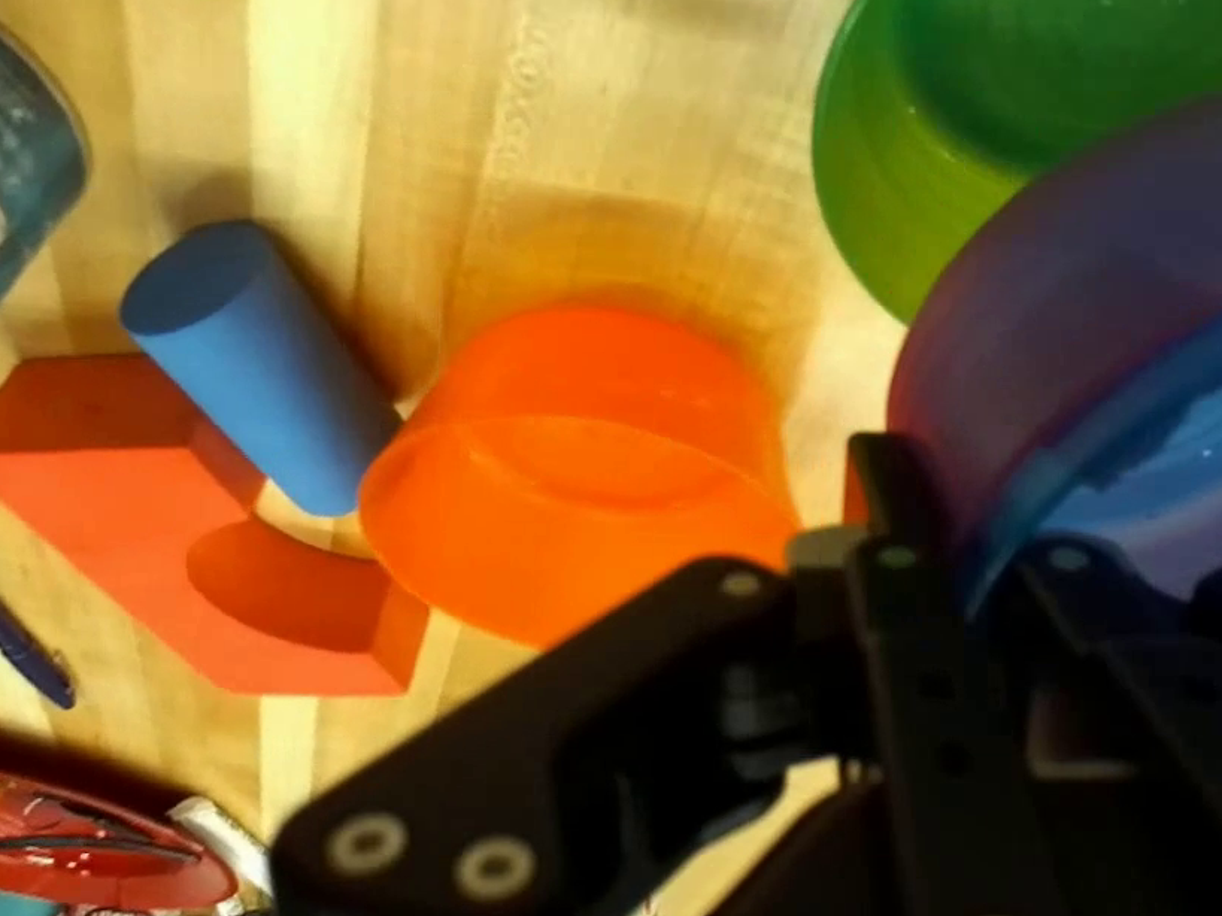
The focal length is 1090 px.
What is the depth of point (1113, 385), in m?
0.113
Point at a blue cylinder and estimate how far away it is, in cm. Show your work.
Pixel: (224, 320)
Endpoints: (214, 421), (323, 317)
Span in the image = √((323 − 214)² + (421 − 317)²) = 151 px
True span ≈ 3.7 cm
Depth = focal length × true span / span in the image = 1090 × 3.7 / 151 = 26.7 cm
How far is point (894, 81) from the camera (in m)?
0.224
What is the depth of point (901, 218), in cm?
23.8
